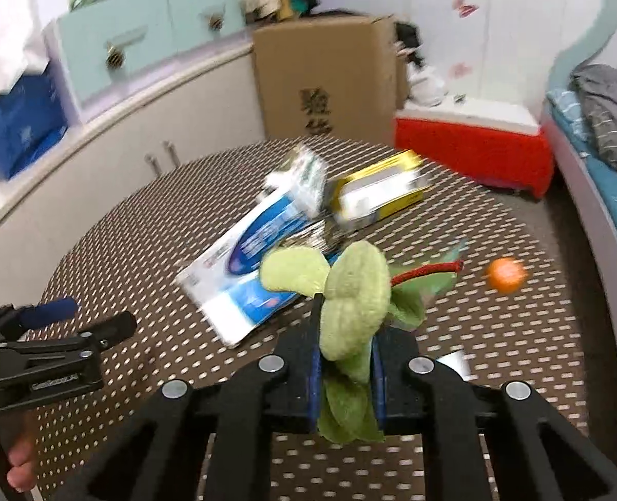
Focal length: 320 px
> Which object lies further away from the lens, the point at x=482, y=199 or the point at x=210, y=393?
A. the point at x=210, y=393
B. the point at x=482, y=199
B
> How far from the camera would you say the point at x=267, y=16 is?
A. 1012 millimeters
B. 1738 millimeters
A
> Compute the norm of the vector from the point at x=377, y=37 to the desk @ x=324, y=483.
A. 1010 millimeters
B. 478 millimeters
A
> Ranking the point at x=377, y=37 and the desk @ x=324, y=483 by distance from the camera, which comes out farther?
A. the desk @ x=324, y=483
B. the point at x=377, y=37
B
> how much deeper in the frame is the point at x=414, y=18 than the point at x=296, y=230
A. 902 millimeters
B. 1554 millimeters
A
